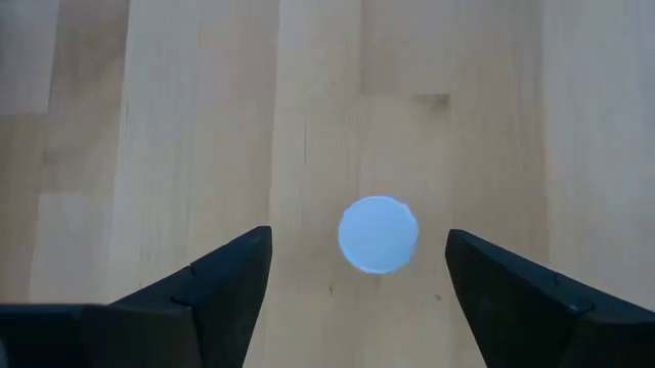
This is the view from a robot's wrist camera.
Can you tell me the distance from the gripper's fingers to the white cap? No need to be exact.
1 cm
